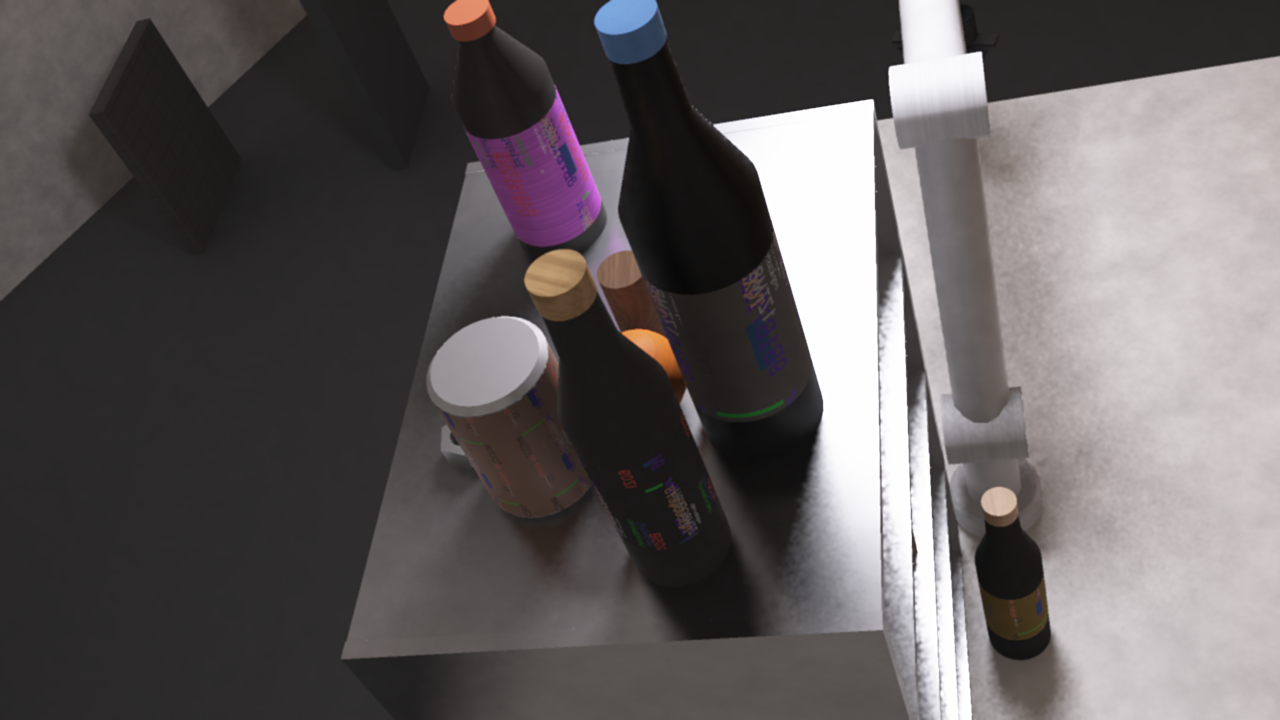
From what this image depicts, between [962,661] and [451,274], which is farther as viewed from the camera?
[962,661]

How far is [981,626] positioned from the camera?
1.392 m

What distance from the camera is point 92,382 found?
10.488 feet

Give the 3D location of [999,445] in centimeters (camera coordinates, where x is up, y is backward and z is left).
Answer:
(-8.3, -134.6, -34.7)

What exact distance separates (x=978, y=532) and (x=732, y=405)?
0.734 metres

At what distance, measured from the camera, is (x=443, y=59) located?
143.88 inches

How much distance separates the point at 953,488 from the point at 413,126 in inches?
90.05

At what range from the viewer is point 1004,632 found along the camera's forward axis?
4.346ft

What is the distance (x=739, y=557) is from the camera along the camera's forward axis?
795 millimetres

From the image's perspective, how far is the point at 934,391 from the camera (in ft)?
5.236

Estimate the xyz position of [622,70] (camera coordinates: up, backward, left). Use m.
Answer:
(0.135, -0.651, 0.008)

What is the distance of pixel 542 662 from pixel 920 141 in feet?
1.997

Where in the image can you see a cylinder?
[628,294]

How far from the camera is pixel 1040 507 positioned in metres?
1.447

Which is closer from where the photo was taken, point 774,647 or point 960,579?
point 774,647

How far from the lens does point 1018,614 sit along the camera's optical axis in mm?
1293

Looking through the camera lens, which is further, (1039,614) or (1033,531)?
(1033,531)

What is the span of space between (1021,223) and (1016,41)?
148.9 cm
